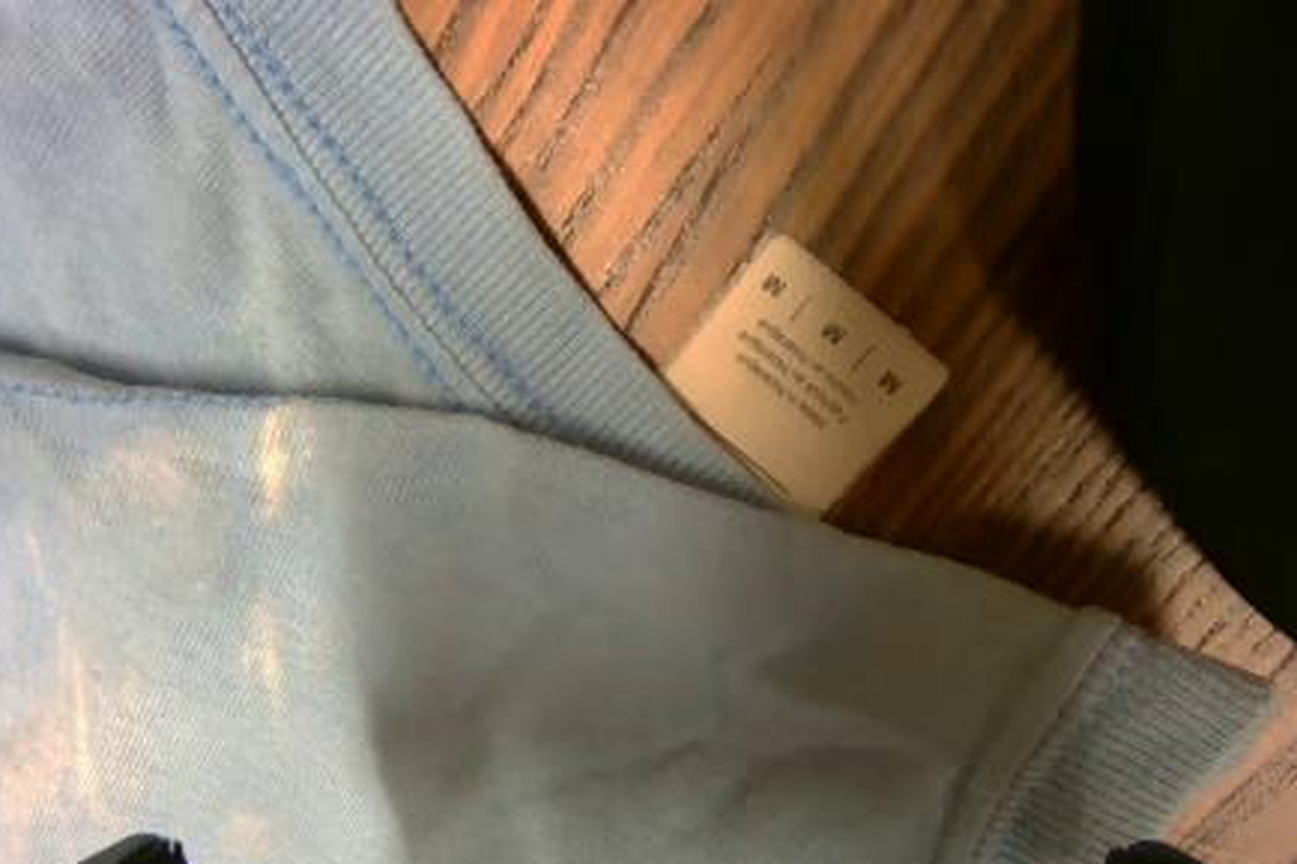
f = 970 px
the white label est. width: 2.6 cm.
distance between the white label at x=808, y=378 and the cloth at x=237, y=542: 8.0 cm.
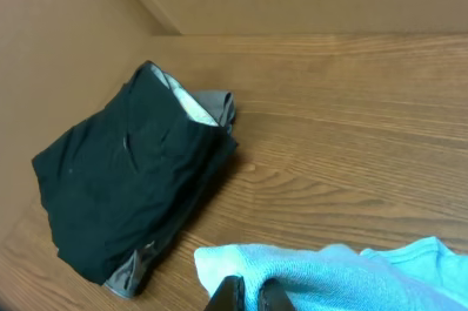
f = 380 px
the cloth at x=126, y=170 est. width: 26.7 cm.
